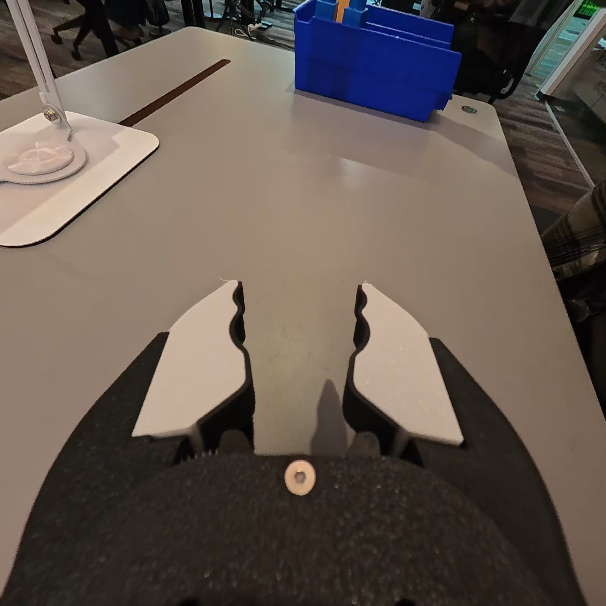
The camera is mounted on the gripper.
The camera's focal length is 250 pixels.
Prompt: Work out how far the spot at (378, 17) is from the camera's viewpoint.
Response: 52.5 cm

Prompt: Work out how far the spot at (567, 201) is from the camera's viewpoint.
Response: 185.1 cm

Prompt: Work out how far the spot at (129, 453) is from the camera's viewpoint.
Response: 5.6 cm

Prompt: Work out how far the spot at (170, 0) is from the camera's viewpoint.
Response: 319.7 cm

